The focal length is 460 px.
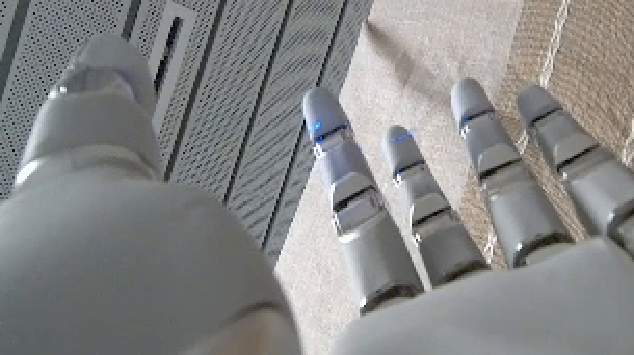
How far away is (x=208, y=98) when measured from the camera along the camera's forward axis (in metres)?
1.369

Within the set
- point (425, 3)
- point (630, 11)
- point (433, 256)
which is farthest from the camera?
point (425, 3)

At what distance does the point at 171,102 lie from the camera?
1.318m

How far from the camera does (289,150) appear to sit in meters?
1.567

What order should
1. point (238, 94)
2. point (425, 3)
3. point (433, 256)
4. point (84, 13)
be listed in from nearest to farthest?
point (433, 256) < point (425, 3) < point (84, 13) < point (238, 94)

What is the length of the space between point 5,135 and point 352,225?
120.3 cm

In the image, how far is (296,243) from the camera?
74.2 centimetres

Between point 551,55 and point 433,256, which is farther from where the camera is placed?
point 551,55

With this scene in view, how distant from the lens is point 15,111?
1144 millimetres

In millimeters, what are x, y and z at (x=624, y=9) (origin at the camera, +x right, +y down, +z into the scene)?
(324, -164, 429)

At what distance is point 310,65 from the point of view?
1506mm

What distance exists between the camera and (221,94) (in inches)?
54.46

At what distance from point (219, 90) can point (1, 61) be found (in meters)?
0.466

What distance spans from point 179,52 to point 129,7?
14.8 centimetres

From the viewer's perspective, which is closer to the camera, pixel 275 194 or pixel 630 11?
pixel 630 11

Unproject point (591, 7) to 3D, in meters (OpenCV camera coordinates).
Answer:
(0.302, -0.173, 0.456)

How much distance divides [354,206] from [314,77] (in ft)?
4.630

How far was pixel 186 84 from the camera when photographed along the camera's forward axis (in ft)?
4.332

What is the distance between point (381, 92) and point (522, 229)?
1.819 ft

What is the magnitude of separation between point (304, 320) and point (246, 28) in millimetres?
895

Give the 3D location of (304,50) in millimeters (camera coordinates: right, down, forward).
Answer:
(-28, -368, 1476)

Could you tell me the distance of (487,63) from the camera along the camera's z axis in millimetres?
544
